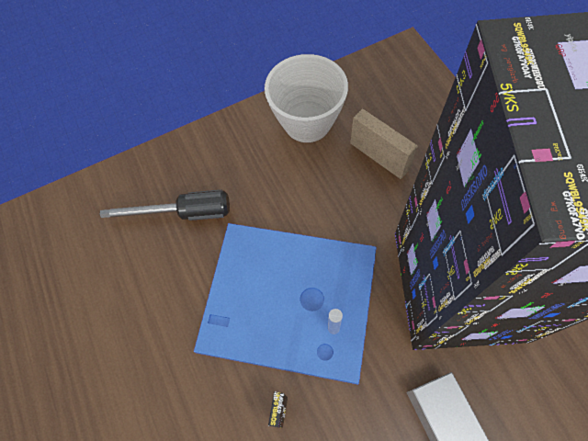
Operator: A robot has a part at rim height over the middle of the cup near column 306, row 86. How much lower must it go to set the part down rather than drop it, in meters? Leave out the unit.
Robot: 0.057
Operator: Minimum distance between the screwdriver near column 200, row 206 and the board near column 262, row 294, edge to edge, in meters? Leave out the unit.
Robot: 0.007
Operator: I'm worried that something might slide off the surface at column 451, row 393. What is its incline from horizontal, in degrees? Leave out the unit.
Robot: 0
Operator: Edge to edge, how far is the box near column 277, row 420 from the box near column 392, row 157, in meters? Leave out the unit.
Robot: 0.237
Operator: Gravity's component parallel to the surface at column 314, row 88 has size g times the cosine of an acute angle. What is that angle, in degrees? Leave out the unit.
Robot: 16
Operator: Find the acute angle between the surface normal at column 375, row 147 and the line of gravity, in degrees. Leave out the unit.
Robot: 90
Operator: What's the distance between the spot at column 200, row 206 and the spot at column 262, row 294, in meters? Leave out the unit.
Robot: 0.103
